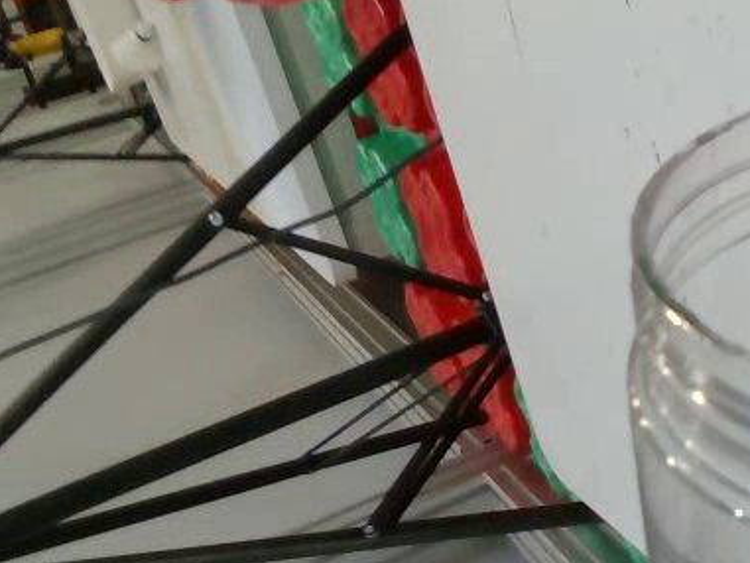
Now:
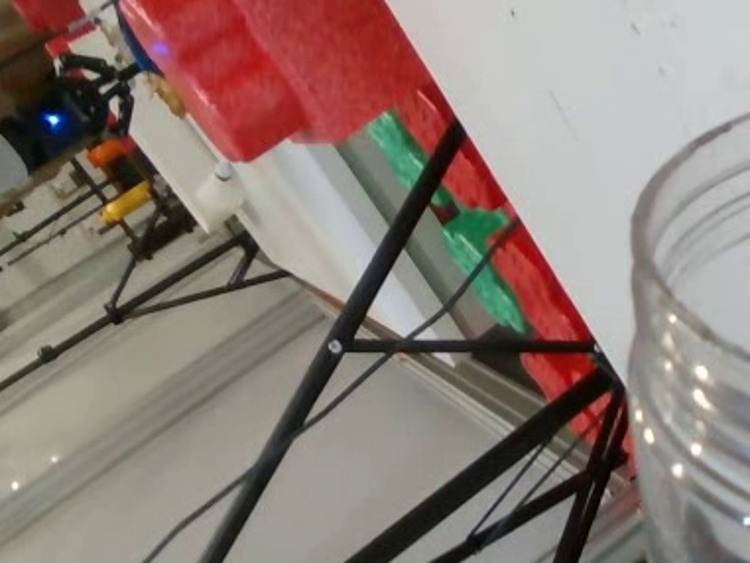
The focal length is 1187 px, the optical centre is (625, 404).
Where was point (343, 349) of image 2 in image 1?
[224, 223]
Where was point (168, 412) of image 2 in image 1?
[20, 265]
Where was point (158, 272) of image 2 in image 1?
[47, 123]
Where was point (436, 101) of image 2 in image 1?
[386, 2]
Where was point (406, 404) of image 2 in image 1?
[274, 317]
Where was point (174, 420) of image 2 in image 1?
[24, 275]
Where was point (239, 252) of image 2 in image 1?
[137, 125]
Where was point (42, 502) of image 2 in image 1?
out of view
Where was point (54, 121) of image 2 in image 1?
out of view
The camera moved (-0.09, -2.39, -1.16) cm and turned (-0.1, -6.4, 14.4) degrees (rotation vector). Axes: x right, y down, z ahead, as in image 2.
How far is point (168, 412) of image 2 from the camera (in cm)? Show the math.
Match in image 1: (20, 265)
Lens distortion: too large to triangulate
Estimated depth ≈ 263.8 cm
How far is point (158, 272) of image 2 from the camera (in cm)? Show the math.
Match in image 1: (47, 123)
Lens distortion: too large to triangulate
Estimated depth ≈ 315.3 cm
